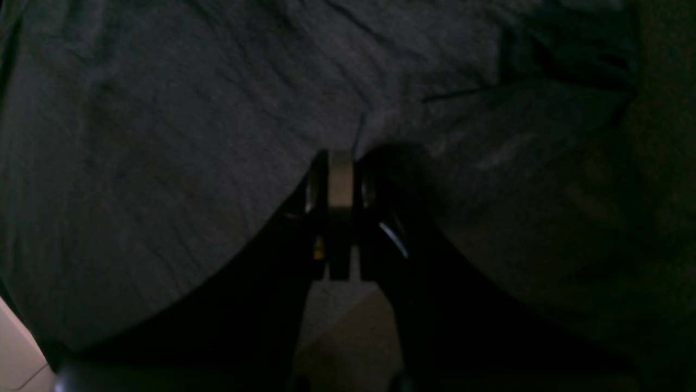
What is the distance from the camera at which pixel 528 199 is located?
0.138 meters

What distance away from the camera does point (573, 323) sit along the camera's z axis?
0.153m

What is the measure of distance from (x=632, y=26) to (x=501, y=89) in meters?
0.045

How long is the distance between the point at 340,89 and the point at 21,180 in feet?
1.141

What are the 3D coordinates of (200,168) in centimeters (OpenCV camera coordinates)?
(-9.9, -1.9, 19.9)

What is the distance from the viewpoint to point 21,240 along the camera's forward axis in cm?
33.7

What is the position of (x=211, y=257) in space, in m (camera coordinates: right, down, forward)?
(-0.107, 0.048, 0.232)

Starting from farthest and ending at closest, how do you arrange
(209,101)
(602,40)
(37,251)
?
1. (37,251)
2. (209,101)
3. (602,40)

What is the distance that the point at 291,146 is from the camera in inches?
6.66

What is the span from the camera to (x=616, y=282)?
13.8cm

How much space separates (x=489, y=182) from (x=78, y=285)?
0.428 metres

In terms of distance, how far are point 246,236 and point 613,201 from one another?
20.5 centimetres

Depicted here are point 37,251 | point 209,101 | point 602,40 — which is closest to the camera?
point 602,40

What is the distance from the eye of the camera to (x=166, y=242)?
0.243 m

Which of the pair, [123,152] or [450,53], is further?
[123,152]

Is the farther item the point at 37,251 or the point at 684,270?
the point at 37,251

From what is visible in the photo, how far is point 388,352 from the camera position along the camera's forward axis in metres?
0.204

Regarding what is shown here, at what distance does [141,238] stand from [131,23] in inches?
6.57

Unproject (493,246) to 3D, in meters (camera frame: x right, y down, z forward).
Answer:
(0.074, 0.026, 0.152)

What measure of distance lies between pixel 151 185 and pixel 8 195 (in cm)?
22.7

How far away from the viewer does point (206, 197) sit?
0.209 meters

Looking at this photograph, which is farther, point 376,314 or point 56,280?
point 56,280

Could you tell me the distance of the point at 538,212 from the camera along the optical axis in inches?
5.45
